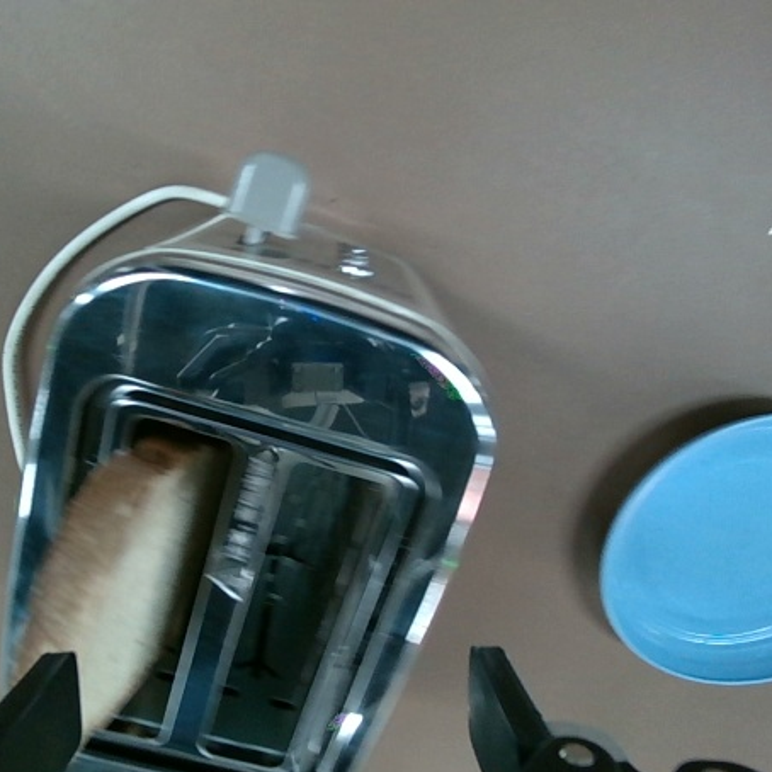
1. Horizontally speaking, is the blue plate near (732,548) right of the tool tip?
Yes.
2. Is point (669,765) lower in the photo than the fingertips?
Yes.
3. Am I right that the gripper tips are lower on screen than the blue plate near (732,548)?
Yes.
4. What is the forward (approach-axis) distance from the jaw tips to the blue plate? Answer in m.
Approximately 0.260 m.
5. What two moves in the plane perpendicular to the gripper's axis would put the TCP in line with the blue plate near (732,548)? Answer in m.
Right 0.279 m, then down 0.047 m.
